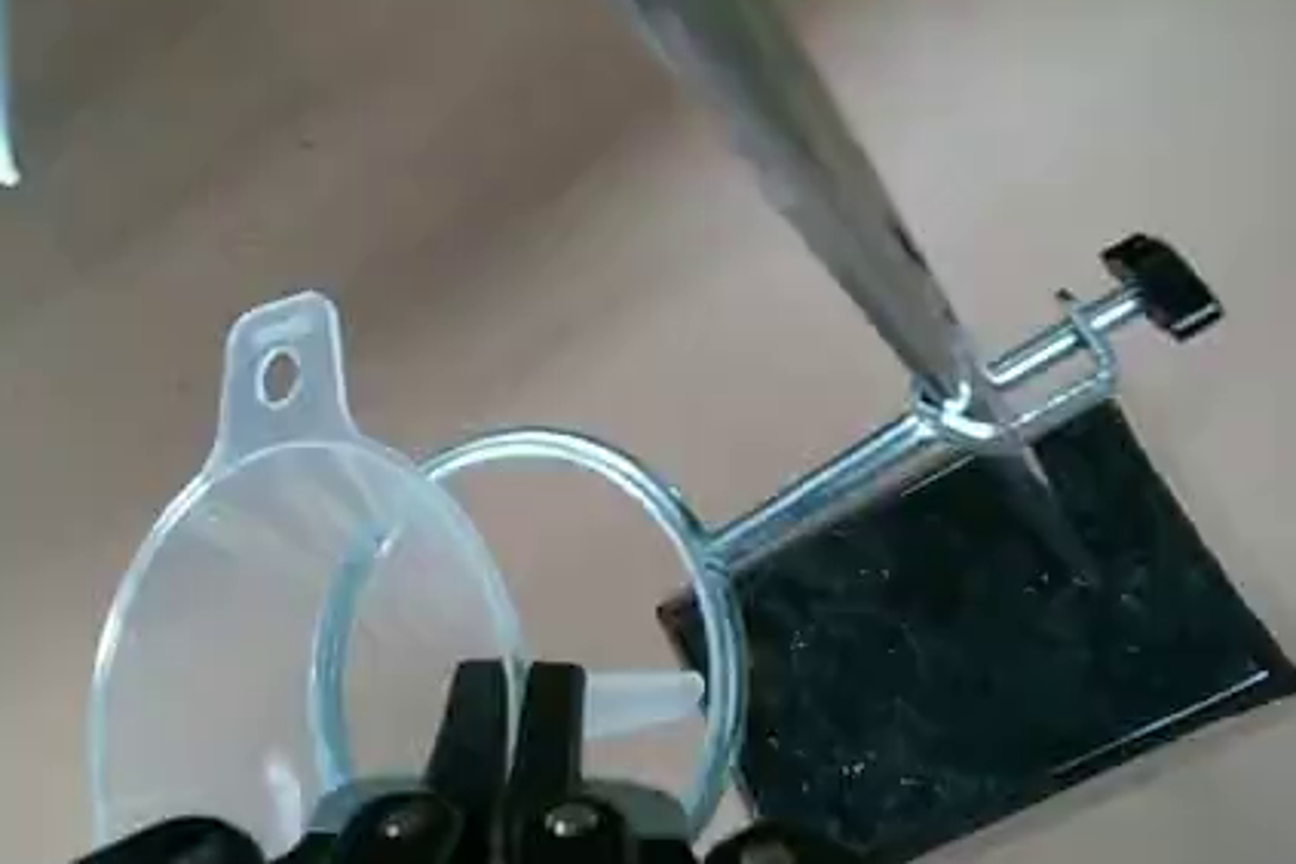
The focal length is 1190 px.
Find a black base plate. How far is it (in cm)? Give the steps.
Pixel: (939, 675)
Opposite edges: (917, 491), (1049, 795)
Span in pixels = √((1049 - 917)² + (795 - 491)²) = 331 px
Physical span ≈ 12.2 cm
Distance from the camera = focal length × physical span / span in pixels = 1190 × 12.2 / 331 = 43.9 cm
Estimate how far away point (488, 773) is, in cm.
12.1
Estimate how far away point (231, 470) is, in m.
0.185
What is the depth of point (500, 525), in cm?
56.9
